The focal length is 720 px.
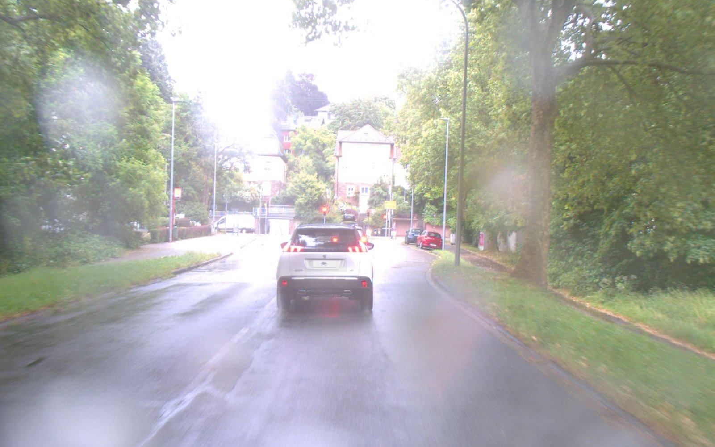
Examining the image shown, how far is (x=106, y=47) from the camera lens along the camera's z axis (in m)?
17.6

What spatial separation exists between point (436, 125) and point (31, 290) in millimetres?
39756

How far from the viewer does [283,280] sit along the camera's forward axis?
489 inches

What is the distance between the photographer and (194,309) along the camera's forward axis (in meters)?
13.1

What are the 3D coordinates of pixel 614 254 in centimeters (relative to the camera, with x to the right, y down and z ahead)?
(1140, 131, 3168)

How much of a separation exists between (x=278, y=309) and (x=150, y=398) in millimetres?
5975

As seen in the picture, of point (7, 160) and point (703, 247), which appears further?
point (703, 247)

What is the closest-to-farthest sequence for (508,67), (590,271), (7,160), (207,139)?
(7,160), (508,67), (590,271), (207,139)

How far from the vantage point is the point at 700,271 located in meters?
28.5

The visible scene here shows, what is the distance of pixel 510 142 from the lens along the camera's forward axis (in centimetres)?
2275

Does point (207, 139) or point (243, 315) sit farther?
point (207, 139)

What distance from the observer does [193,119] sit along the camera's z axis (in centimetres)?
7704

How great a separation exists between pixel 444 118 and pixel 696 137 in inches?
1187

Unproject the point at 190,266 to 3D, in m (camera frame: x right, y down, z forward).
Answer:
(-5.62, 1.37, 24.40)

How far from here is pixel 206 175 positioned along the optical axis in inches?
2961

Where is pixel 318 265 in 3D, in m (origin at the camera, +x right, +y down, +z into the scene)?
(-0.67, 0.69, 12.38)

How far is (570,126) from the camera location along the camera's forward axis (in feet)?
72.9

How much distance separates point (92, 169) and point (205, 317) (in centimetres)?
1928

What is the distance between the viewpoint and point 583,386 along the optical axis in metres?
7.02

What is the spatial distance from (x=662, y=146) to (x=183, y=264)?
50.4 feet

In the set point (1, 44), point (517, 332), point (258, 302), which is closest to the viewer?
point (517, 332)

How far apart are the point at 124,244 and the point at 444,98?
30.2 meters

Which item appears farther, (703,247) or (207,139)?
(207,139)
